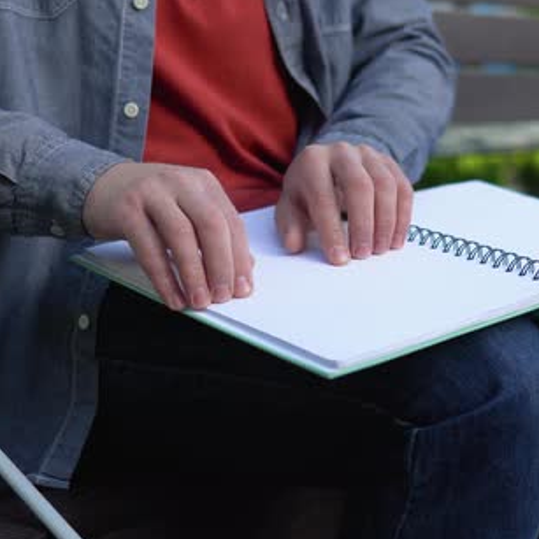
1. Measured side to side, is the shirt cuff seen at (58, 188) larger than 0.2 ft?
Yes
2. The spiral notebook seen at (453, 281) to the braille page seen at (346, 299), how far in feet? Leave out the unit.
0.3
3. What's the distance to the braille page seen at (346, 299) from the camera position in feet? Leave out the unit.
4.3
